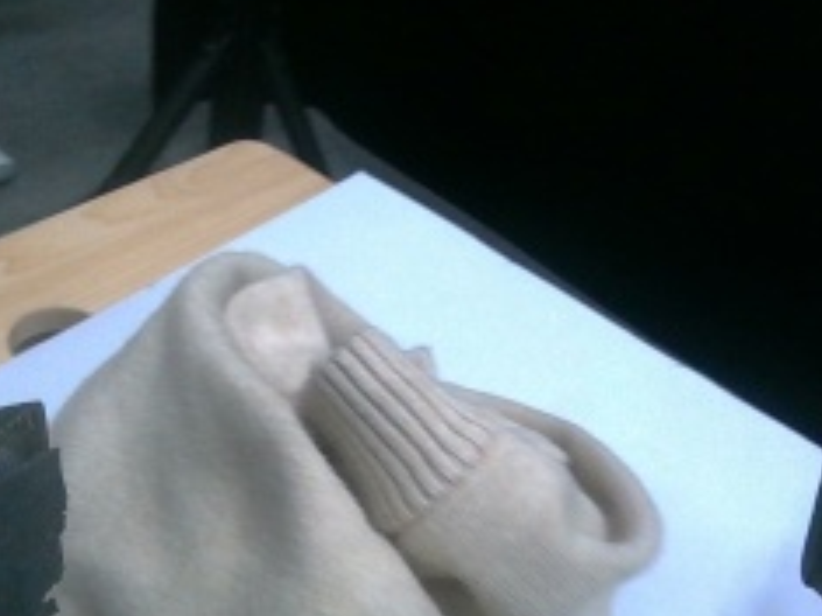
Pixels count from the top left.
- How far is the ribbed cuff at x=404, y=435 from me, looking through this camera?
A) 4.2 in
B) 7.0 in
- B
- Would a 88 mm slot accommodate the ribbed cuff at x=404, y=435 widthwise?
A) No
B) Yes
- B
